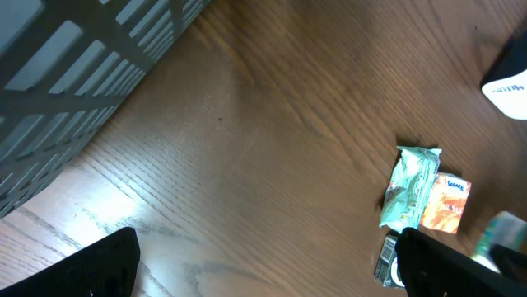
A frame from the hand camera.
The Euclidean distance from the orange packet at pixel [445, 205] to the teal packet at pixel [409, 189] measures 2.5 inches.
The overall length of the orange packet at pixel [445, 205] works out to 3.0 inches.
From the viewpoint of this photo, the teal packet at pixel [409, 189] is 13.1 inches away.
